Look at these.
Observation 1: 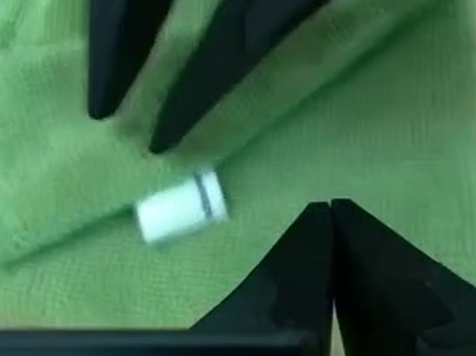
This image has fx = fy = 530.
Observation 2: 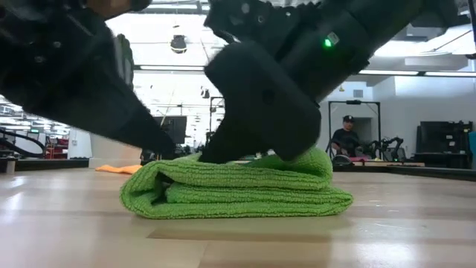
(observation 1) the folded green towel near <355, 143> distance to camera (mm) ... 151
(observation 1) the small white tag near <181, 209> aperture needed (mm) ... 13
